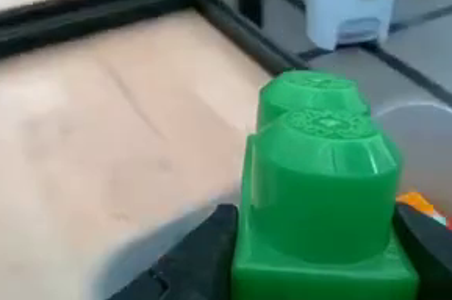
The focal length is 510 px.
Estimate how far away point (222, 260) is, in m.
0.079
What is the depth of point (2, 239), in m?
0.308
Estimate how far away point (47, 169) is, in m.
0.357
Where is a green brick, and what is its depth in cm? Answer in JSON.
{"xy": [322, 207], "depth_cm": 8.2}
